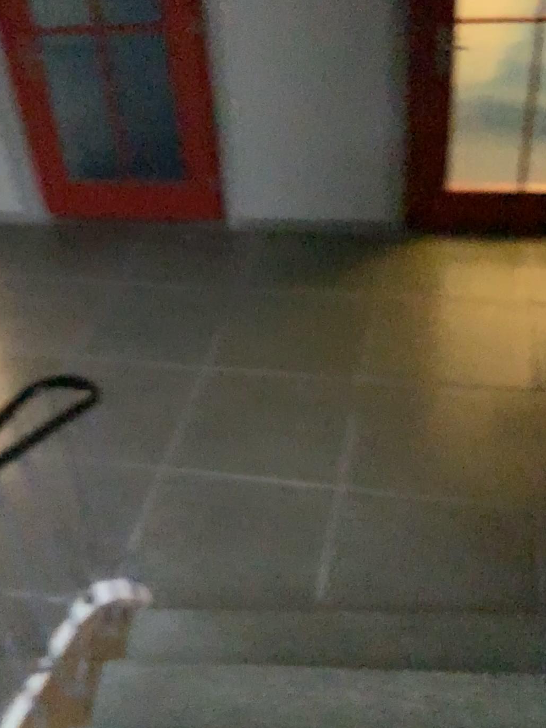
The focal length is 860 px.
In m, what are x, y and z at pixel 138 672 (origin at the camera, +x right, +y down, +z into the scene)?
(-0.38, 0.87, 2.40)

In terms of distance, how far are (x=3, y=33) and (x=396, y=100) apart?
217 centimetres

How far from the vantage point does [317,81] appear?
14.5 feet

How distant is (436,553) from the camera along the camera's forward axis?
306 centimetres

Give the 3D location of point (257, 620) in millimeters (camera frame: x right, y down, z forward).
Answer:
(-49, 813, 2708)

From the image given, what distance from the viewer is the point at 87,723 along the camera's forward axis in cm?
223

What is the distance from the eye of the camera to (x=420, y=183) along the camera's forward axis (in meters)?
4.70

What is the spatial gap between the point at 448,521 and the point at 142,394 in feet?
4.91

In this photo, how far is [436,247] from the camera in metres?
4.71

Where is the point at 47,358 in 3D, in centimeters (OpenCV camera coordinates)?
(-111, -3, 416)

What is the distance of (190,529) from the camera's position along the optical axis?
3.23m

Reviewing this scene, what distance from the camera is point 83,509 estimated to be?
10.9ft

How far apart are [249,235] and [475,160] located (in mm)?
1308

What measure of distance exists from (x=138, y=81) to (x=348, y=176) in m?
1.26

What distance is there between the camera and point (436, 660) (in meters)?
2.44

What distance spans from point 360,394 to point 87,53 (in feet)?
8.06

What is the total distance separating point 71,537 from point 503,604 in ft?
5.15

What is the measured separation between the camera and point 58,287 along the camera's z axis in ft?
15.4
